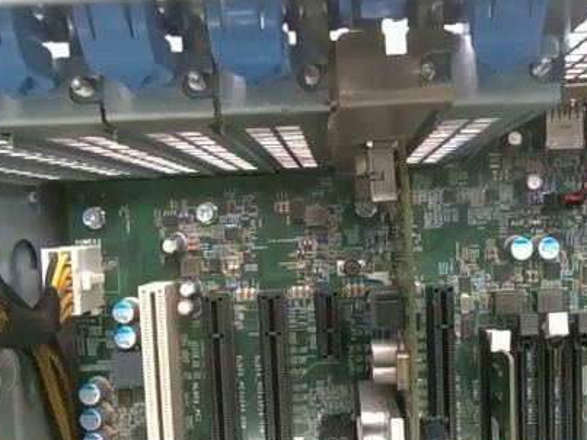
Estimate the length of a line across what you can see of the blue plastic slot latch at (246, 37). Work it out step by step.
Physical span: about 1.2 cm
Opposite edges: (210, 41), (286, 34)
Span in pixels = sqrt((286 - 210)^2 + (41 - 34)^2) = 76 px
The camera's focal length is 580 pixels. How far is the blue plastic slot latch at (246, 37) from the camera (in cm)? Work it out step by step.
Depth = focal length * physical span / span in pixels = 580 * 1.2 / 76 = 9.2 cm
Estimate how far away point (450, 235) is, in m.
0.212
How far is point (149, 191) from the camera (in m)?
0.211
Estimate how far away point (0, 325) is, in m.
0.147
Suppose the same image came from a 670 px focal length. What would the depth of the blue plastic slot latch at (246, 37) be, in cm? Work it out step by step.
Depth = focal length * physical span / span in pixels = 670 * 1.2 / 76 = 10.6 cm
